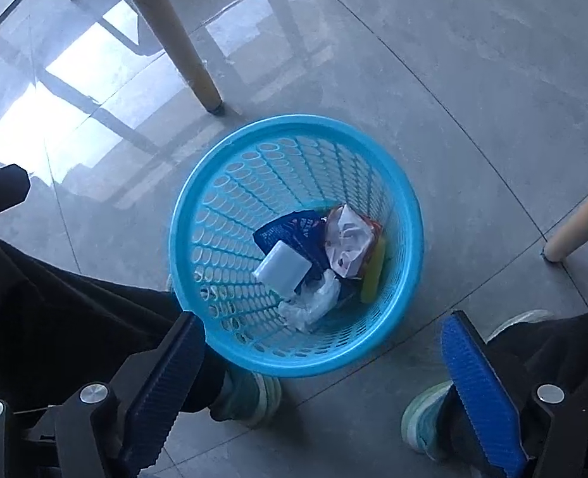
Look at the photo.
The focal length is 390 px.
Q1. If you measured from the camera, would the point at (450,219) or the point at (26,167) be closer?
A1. point at (450,219)

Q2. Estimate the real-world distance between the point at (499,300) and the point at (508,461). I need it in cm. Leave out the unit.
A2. 54.2

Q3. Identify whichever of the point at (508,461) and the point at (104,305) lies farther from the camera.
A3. point at (104,305)

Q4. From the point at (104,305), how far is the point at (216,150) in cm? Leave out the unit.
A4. 20.8

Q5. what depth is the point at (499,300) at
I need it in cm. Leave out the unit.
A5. 53.0

